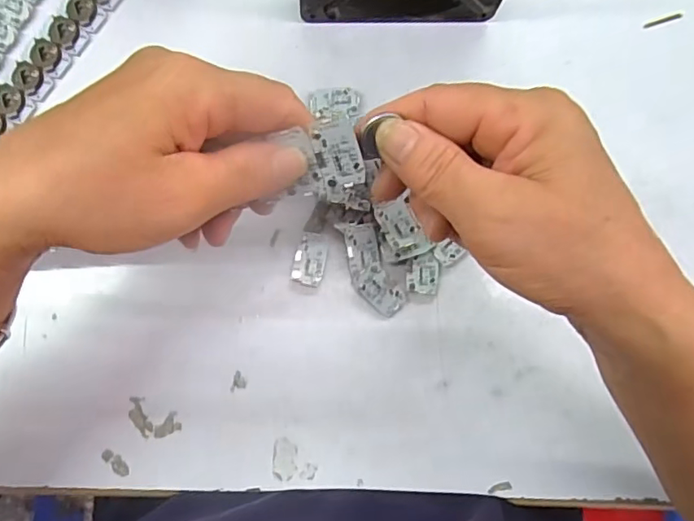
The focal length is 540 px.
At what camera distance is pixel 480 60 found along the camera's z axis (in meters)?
0.342

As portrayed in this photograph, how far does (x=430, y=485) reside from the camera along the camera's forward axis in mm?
301

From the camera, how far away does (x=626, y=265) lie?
7.37 inches

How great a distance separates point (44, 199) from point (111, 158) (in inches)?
0.99

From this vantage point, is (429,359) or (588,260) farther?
(429,359)

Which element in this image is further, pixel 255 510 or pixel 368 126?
pixel 255 510

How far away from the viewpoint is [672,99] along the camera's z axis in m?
0.343

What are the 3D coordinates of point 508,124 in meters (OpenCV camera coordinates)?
(0.057, -0.048, 0.195)

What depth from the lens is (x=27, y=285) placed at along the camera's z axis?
30.4 cm

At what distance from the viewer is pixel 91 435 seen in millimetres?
296

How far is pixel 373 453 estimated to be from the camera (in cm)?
30.2

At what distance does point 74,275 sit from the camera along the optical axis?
313mm

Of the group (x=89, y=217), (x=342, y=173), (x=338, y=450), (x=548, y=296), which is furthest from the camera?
(x=338, y=450)

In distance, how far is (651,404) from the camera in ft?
0.736

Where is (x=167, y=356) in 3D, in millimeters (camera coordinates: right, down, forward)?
(-103, 55, 303)

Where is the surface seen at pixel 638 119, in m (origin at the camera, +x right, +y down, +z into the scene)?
(0.175, -0.085, 0.339)

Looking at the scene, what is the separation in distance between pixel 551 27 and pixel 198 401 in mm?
314

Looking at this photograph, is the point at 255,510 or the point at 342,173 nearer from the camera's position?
the point at 342,173

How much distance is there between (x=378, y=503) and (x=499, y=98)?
0.203 m

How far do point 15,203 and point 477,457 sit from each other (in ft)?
0.853

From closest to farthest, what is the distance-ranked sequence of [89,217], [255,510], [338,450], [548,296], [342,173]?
1. [89,217]
2. [548,296]
3. [342,173]
4. [255,510]
5. [338,450]

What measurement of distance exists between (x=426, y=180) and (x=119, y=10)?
255 millimetres

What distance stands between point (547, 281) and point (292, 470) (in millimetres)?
182
